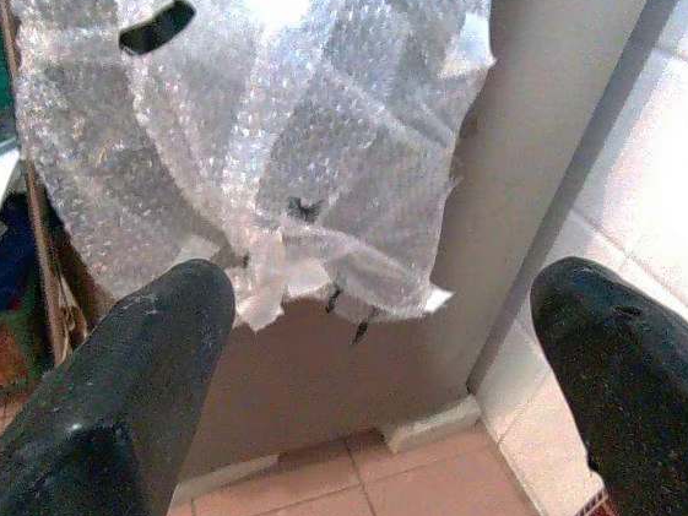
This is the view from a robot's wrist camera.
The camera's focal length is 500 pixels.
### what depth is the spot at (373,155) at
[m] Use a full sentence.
Measured from the camera, the spot at (373,155) is 0.442 metres away.

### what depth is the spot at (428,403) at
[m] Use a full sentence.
Measured from the camera, the spot at (428,403) is 0.901 metres away.

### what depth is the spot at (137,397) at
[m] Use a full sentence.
Measured from the camera, the spot at (137,397) is 0.063 metres away.

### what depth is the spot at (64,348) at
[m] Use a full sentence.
Measured from the camera, the spot at (64,348) is 0.806 metres away.

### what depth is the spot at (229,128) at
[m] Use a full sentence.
Measured from the camera, the spot at (229,128) is 0.367 metres away.

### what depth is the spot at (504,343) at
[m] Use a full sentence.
Measured from the camera, the spot at (504,343) is 0.925 metres away.

